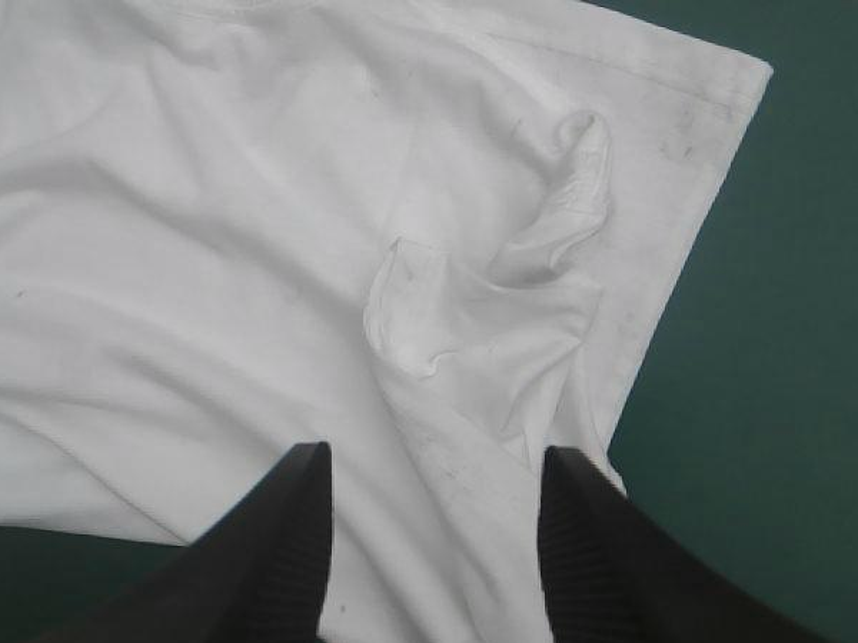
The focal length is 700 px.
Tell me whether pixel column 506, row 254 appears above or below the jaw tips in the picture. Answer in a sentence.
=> Pixel column 506, row 254 appears above the jaw tips in the picture.
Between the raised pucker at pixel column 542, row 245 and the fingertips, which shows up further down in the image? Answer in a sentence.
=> The fingertips are further down in the image.
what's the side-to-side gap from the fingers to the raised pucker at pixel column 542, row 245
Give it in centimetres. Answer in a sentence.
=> To be in line with the raised pucker at pixel column 542, row 245, the fingertips should slide 4.4 centimetres to the right.
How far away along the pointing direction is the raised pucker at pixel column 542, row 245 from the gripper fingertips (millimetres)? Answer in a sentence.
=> Looking down the gripper's axis, the fingertips are behind the raised pucker at pixel column 542, row 245 by 168 millimetres.
